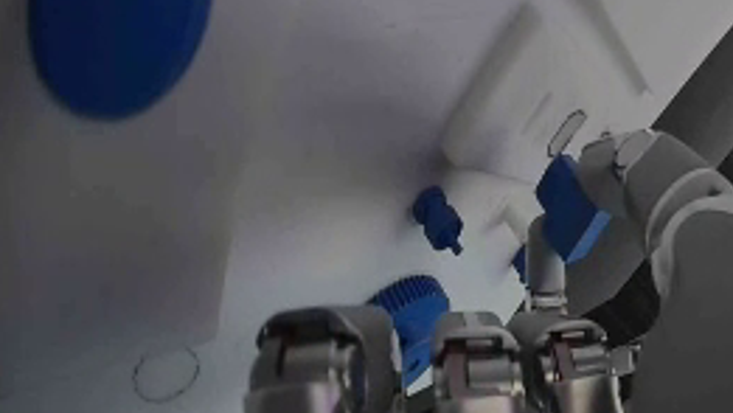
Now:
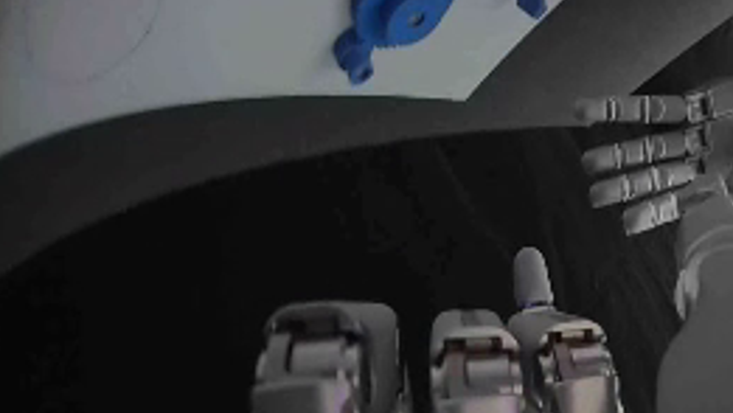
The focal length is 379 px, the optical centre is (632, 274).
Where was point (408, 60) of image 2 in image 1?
hidden
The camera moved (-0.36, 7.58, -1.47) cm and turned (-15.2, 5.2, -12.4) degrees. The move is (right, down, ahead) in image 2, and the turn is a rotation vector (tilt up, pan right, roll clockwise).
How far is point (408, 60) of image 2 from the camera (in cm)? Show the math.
In image 1: hidden, so can't triangulate
Estimated depth: about 21.3 cm
